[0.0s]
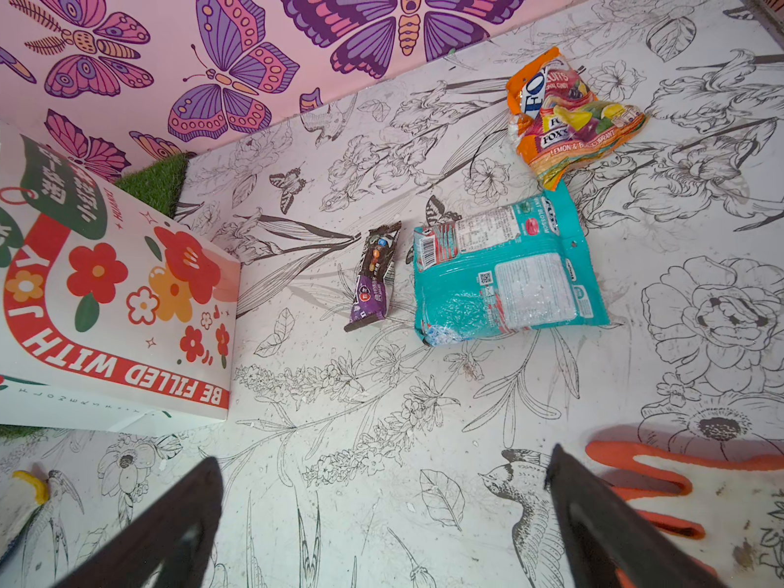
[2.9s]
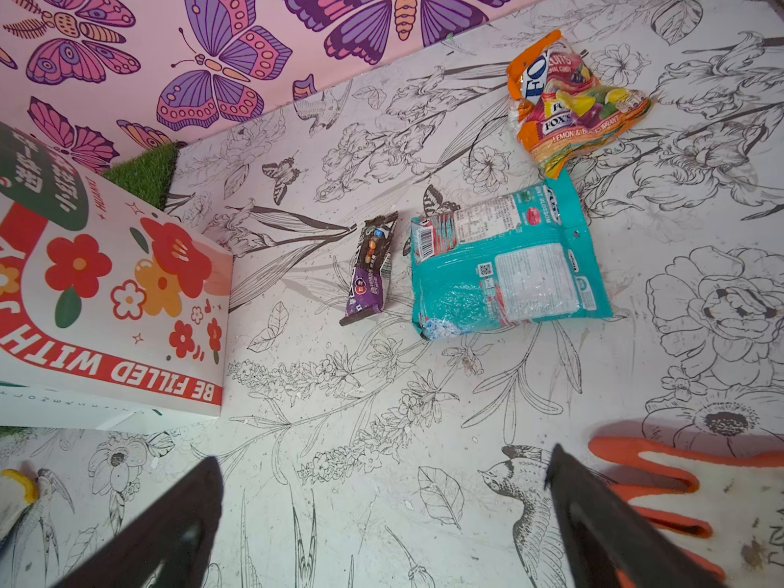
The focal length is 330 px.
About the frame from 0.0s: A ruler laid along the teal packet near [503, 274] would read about 6.5 in.
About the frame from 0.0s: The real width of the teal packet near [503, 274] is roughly 4.6 in.
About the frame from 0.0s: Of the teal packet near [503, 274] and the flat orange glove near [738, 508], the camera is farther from the teal packet.
